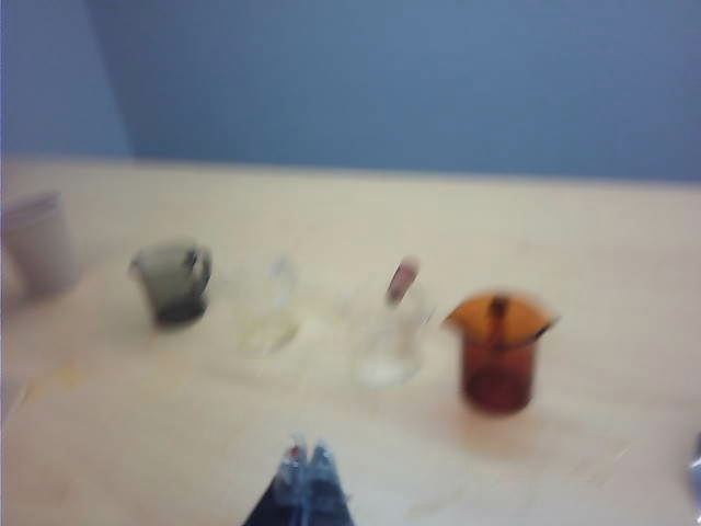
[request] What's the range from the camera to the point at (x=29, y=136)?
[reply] Somewhere near 51.0 in.
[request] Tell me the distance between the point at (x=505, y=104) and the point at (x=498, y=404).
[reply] approx 34.0 in
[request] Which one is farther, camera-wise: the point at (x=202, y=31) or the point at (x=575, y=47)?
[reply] The point at (x=202, y=31) is further.
